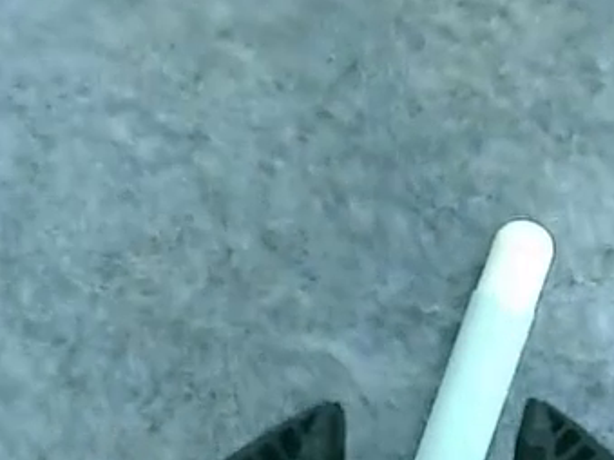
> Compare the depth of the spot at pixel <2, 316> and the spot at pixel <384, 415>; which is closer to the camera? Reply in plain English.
Should be the spot at pixel <384, 415>.
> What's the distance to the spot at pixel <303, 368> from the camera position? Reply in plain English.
It's roughly 16.2 cm from the lens.
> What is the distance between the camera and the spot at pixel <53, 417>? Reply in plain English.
Its depth is about 17.6 cm.
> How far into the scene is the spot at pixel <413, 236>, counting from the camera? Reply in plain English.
Roughly 15.8 cm.
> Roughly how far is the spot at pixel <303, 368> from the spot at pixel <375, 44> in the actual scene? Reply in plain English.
Straight line: 6.6 cm.
